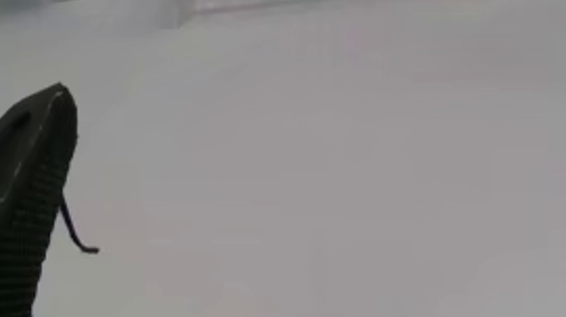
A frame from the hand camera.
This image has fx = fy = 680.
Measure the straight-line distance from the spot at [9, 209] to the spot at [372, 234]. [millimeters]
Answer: 245
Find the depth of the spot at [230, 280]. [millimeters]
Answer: 308
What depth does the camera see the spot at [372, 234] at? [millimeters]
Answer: 319
